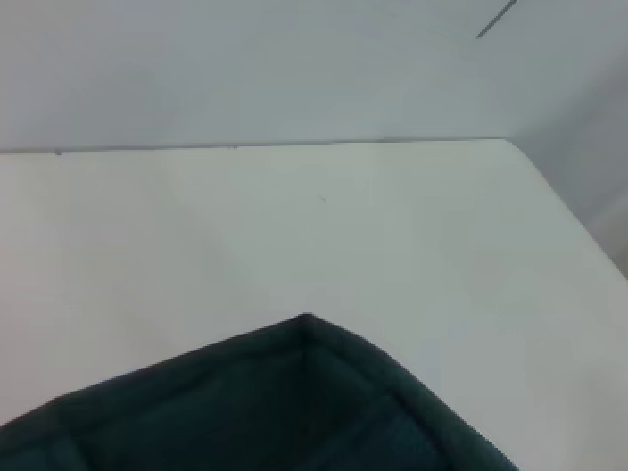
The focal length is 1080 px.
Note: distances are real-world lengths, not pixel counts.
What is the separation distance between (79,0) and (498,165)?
50.8 centimetres

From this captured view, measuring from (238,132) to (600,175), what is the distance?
709 millimetres

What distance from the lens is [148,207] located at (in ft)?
1.808

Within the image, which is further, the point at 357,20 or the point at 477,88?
the point at 477,88

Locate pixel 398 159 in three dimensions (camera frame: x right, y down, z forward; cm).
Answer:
(6.0, -5.4, 76.9)

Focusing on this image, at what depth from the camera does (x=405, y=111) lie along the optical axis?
2.431 ft

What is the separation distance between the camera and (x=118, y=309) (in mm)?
492

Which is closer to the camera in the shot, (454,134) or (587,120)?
(454,134)

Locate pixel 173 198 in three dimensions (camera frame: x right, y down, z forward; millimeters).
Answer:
(-73, -19, 571)

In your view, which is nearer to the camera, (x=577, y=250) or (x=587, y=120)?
(x=577, y=250)

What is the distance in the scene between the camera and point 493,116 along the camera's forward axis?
0.853 meters

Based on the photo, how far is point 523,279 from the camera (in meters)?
0.782

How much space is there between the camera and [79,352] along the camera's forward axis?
461mm

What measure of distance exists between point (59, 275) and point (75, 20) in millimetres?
112

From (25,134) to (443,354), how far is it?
279 mm

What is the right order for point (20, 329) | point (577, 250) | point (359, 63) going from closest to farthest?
point (20, 329) → point (359, 63) → point (577, 250)

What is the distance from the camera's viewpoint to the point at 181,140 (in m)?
0.594

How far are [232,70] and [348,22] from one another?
2.80 inches

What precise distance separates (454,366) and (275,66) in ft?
0.684

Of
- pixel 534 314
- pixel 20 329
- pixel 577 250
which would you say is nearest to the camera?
pixel 20 329

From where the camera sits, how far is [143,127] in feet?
1.833

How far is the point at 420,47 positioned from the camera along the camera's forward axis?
0.658 metres

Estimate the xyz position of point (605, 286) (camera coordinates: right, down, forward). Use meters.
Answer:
(0.233, 0.041, 0.867)
